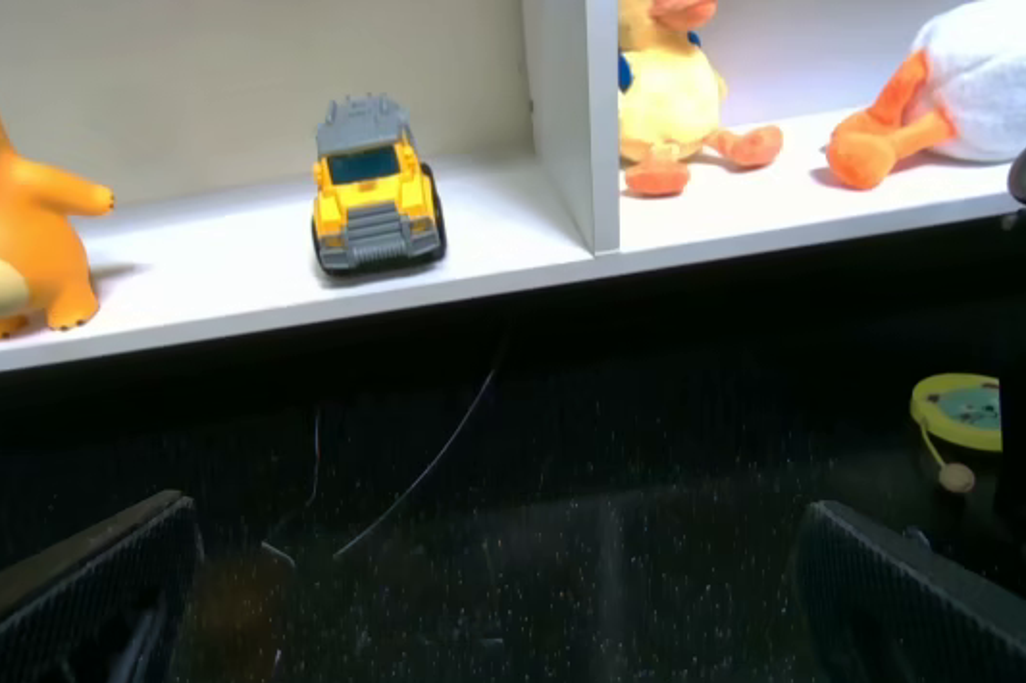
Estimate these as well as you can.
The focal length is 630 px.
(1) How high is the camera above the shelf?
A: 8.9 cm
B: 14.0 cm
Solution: B: 14.0 cm
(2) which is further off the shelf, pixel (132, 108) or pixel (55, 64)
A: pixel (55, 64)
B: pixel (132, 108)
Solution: A: pixel (55, 64)
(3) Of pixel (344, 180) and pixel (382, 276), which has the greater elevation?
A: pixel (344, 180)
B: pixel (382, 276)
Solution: A: pixel (344, 180)
